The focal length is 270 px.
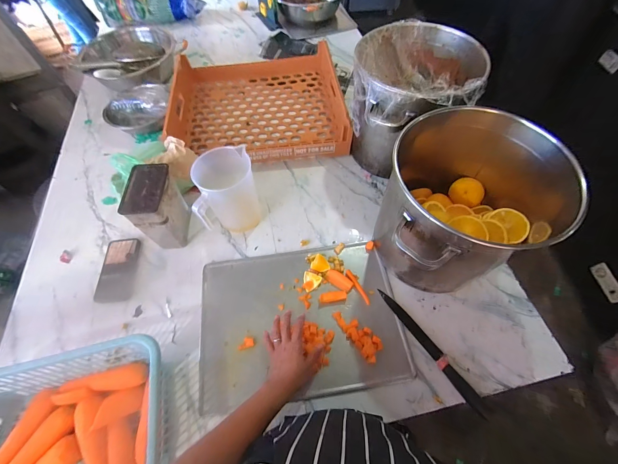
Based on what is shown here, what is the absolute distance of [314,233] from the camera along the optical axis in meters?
0.742

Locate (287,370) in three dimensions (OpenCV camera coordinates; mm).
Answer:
(-40, 258, 510)

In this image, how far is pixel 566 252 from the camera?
1237 mm

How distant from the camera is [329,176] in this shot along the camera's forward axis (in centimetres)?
84.4

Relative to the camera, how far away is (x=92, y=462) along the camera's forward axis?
485 millimetres

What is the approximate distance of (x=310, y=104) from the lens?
1.006 metres

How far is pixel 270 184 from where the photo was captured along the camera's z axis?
840 millimetres

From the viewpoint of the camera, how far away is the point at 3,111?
1.554 m

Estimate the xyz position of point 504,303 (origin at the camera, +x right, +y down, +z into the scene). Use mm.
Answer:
(454, 166, 635)

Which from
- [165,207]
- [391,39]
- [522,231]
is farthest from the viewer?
[391,39]

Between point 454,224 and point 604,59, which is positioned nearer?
point 454,224

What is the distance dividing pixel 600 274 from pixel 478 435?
3.295 feet

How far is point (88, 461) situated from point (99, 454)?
0.020 m

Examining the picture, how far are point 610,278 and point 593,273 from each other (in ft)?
0.252

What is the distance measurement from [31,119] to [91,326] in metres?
1.799

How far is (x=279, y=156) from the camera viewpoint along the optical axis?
840 mm

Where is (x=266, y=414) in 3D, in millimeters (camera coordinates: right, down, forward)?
(-68, 294, 442)

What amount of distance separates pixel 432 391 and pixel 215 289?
526mm

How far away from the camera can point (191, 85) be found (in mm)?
1024

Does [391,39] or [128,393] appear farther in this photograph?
[391,39]

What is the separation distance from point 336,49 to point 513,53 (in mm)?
865

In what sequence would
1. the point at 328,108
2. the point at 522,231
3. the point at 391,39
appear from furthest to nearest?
the point at 328,108
the point at 391,39
the point at 522,231

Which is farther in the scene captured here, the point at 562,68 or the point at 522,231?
the point at 562,68
